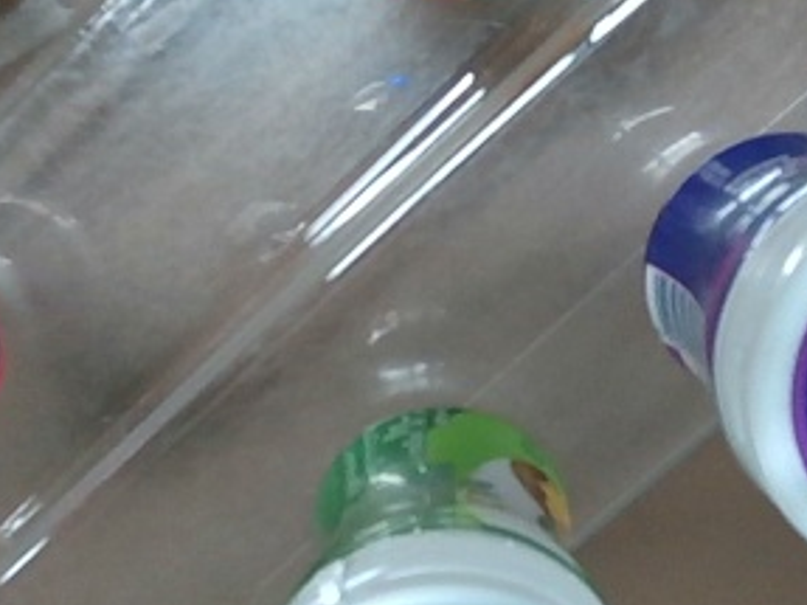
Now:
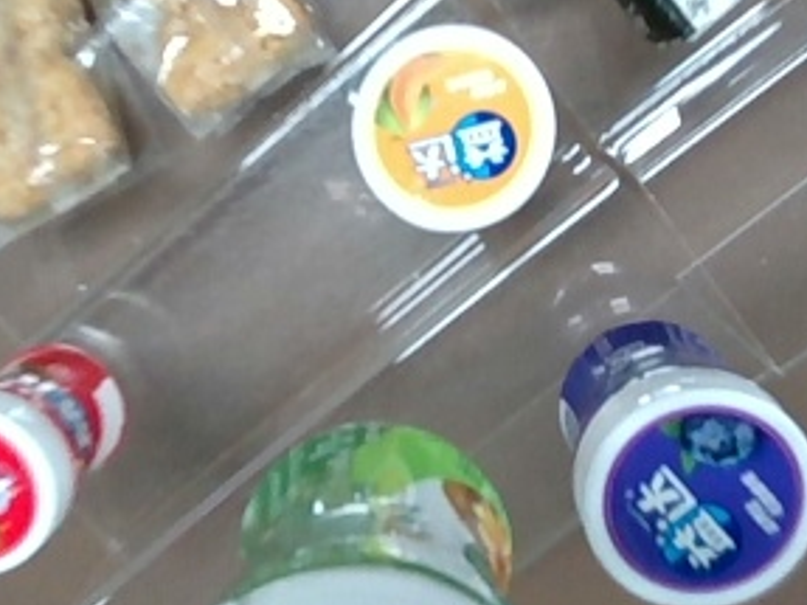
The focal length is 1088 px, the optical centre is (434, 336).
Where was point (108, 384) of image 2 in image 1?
out of view
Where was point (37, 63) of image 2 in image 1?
out of view
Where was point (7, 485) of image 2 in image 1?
out of view
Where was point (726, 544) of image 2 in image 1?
out of view
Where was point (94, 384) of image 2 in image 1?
out of view
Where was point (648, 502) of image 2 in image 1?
out of view
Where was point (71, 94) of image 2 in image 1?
out of view
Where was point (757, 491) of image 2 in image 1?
out of view
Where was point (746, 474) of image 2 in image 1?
out of view
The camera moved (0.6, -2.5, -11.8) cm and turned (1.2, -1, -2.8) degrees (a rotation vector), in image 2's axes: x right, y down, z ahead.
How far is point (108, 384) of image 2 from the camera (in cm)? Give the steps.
Match in image 1: out of view, so can't triangulate
Estimated depth ≈ 38.6 cm
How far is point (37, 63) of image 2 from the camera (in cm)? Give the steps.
Match in image 1: out of view, so can't triangulate
Estimated depth ≈ 41.0 cm
